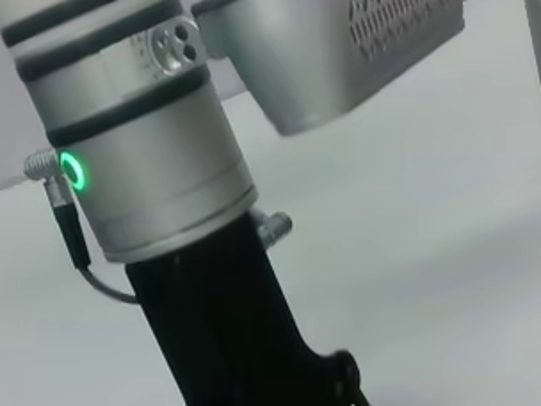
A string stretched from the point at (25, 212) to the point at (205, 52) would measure 48.1 centimeters.
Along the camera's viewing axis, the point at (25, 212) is 79.6 centimeters out.
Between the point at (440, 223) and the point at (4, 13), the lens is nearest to the point at (4, 13).
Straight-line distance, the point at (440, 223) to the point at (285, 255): 9.4 centimeters.
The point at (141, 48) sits 32.8 centimeters from the camera.
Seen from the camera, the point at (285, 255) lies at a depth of 65.1 centimeters.
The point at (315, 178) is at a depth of 71.2 centimeters.
